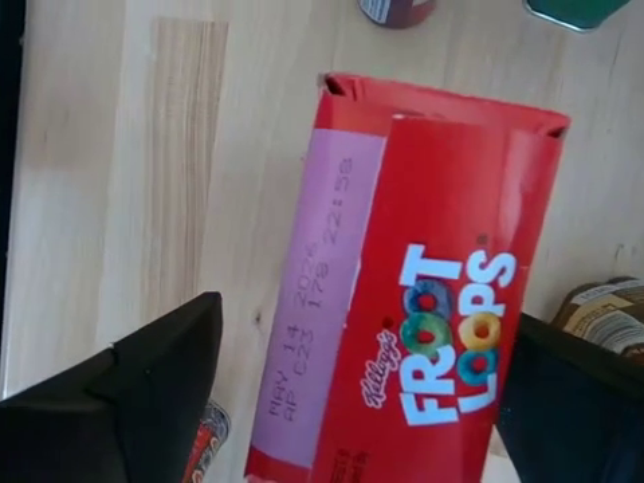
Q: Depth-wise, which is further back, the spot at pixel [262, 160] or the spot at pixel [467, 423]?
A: The spot at pixel [262, 160].
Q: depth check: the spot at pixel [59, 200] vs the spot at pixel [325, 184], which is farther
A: The spot at pixel [59, 200].
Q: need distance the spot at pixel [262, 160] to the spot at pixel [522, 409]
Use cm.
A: 14.2 centimetres.
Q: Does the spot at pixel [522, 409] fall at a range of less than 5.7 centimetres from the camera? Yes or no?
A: No.
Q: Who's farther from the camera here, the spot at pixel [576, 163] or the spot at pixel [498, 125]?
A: The spot at pixel [576, 163].
